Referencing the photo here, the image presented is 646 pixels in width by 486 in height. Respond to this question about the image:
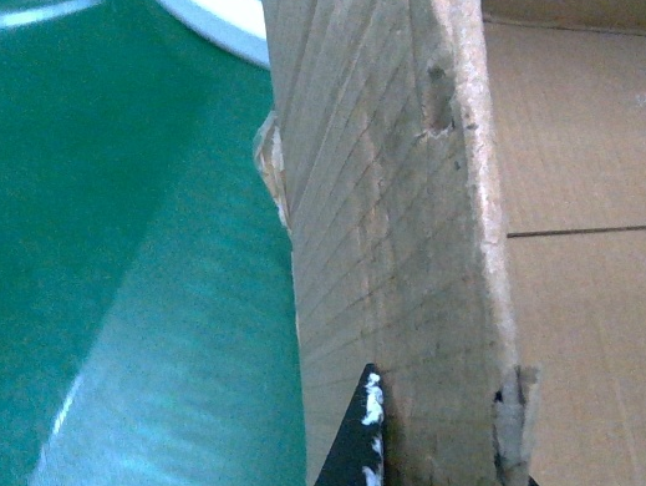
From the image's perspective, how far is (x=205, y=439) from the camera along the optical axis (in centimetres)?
30.1

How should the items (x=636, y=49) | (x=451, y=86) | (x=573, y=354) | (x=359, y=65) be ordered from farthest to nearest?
1. (x=636, y=49)
2. (x=573, y=354)
3. (x=359, y=65)
4. (x=451, y=86)

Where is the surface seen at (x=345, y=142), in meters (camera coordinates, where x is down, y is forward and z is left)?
(-0.022, 0.115, -0.005)

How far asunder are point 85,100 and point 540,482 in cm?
40.2

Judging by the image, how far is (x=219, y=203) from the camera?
1.234 feet

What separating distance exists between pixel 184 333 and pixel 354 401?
270 millimetres

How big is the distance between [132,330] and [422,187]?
0.963 ft

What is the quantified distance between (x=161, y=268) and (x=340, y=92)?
264 mm

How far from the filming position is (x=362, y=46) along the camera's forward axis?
9.7 cm

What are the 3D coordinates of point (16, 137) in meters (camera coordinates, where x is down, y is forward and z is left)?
(-0.074, 0.376, 0.217)

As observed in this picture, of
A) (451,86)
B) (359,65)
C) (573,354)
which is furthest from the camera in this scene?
(573,354)

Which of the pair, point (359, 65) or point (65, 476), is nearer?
point (359, 65)

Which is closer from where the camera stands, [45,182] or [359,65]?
[359,65]

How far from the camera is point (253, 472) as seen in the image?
295 mm

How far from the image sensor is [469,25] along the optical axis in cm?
6.7

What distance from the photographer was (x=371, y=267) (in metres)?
0.104

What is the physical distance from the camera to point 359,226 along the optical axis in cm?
11.0

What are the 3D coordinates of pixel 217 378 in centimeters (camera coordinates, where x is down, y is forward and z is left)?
(8.6, 32.0, 6.7)

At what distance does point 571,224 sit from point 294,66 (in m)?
0.206

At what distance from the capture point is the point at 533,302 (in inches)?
10.58

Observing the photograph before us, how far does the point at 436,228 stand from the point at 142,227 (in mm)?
321

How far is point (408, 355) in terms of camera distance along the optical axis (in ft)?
0.267
